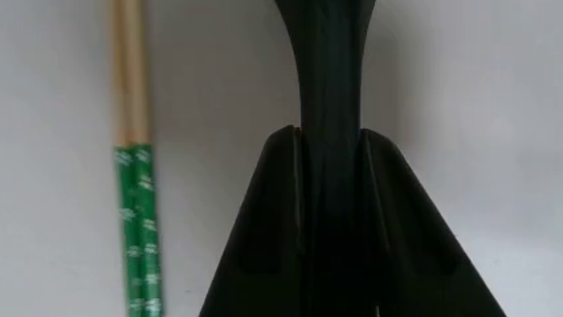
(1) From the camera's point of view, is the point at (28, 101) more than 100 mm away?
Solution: yes
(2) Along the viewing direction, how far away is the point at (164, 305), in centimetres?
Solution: ~20.2 cm
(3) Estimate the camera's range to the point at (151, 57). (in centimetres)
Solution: ~18.1 cm
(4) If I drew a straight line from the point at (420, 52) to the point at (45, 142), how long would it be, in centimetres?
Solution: ~16.5 cm
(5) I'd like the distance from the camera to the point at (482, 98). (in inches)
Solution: ~6.8 in
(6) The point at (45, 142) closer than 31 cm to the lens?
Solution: yes
